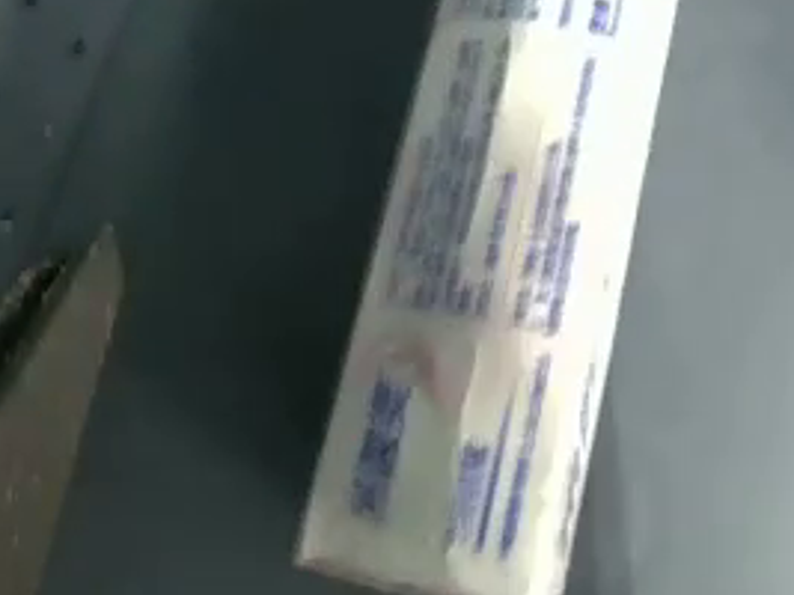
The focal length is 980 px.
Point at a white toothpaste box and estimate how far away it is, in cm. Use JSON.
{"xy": [510, 215], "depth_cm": 16.1}
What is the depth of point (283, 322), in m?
0.23
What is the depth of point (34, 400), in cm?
10.1
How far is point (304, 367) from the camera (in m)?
0.22
